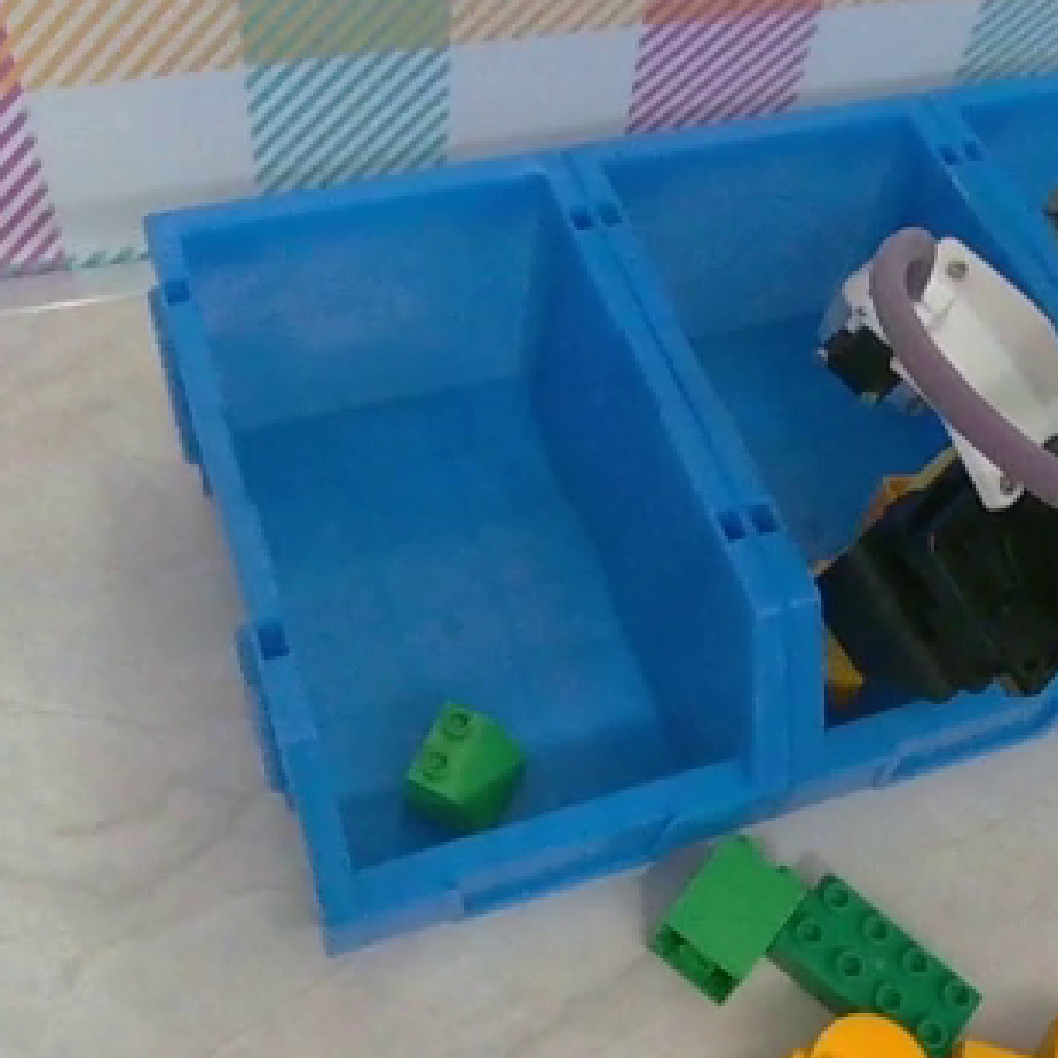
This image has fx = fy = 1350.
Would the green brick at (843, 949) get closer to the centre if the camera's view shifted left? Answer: no
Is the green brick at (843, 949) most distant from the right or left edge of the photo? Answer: left
